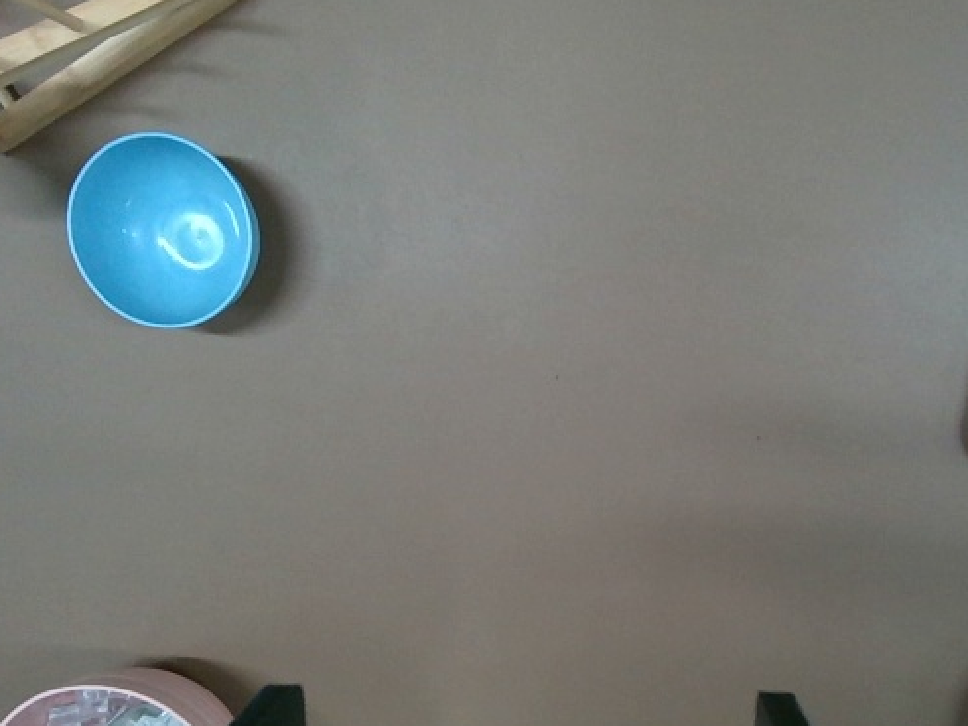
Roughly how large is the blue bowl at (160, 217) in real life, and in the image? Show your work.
Real size ≈ 13.4 cm
Edges: (97, 294), (224, 167)
Size in the image = √((224 − 97)² + (294 − 167)²) = 180 px
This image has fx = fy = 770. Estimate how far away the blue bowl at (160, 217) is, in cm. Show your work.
Distance = focal length × real size / size in the image = 770 × 13.4 / 180 = 57.3 cm
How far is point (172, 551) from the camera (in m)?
0.635
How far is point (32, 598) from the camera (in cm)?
64.5
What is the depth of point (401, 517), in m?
0.626
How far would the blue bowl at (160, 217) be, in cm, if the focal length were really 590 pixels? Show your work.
Distance = focal length × real size / size in the image = 590 × 13.4 / 180 = 43.9 cm
